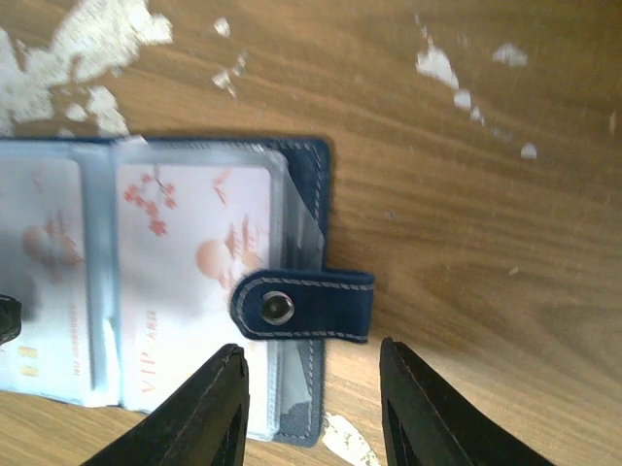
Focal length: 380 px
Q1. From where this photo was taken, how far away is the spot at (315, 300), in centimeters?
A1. The spot at (315, 300) sits about 11.2 centimeters away.

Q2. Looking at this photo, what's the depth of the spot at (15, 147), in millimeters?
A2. Close to 131 millimeters.

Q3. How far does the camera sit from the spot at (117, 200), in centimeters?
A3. About 12.6 centimeters.

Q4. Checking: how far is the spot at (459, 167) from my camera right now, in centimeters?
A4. 11.0 centimeters or so.

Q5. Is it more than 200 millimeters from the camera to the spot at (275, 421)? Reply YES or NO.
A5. NO

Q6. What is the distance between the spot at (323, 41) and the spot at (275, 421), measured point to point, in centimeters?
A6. The distance is about 12.3 centimeters.

